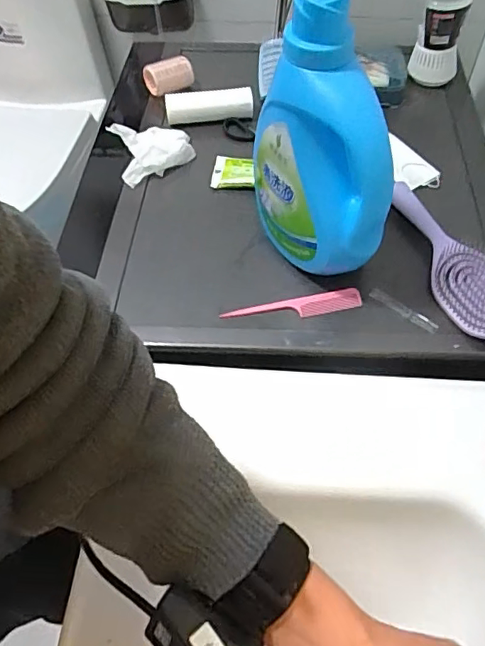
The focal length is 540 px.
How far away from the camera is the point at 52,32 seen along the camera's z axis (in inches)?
49.57

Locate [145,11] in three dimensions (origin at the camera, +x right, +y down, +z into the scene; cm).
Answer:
(-23.0, -74.0, 122.7)

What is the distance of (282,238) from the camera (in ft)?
1.925

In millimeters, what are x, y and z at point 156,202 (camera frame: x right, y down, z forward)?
(-111, -158, 696)

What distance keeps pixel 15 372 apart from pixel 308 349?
35.1 centimetres

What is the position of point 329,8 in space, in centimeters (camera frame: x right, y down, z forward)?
(6.7, -24.4, 39.2)

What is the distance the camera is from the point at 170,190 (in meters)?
0.702

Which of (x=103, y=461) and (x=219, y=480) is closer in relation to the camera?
(x=103, y=461)

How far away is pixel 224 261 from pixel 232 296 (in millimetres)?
64

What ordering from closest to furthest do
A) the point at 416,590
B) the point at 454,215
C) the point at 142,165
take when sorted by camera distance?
the point at 416,590
the point at 142,165
the point at 454,215

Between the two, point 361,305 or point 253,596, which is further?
point 361,305

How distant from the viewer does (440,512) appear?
1.571ft

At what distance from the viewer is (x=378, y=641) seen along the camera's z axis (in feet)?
1.036

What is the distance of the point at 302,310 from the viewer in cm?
57.9

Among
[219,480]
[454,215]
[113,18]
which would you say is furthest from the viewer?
[113,18]

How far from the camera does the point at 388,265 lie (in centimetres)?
59.6

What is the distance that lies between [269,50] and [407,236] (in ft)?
1.156

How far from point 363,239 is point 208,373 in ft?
0.662

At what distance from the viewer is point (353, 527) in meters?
0.497

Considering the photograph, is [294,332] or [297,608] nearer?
[297,608]

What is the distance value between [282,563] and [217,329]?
0.909 feet

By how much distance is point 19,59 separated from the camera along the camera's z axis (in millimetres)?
1307

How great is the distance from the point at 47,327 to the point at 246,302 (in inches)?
13.41
